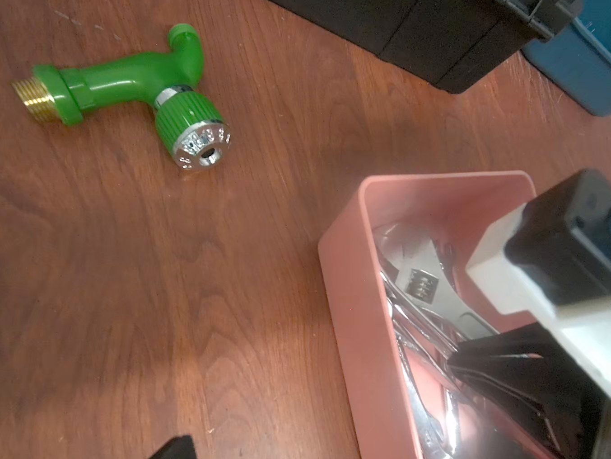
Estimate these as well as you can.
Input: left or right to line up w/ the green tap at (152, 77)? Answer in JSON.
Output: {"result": "left"}
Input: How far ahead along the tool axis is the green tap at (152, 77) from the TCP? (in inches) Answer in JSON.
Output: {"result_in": 5.6}
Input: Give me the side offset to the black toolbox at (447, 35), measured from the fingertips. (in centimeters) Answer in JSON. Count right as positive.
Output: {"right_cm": 9.2}
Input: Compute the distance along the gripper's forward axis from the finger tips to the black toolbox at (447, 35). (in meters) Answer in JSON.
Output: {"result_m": 0.256}
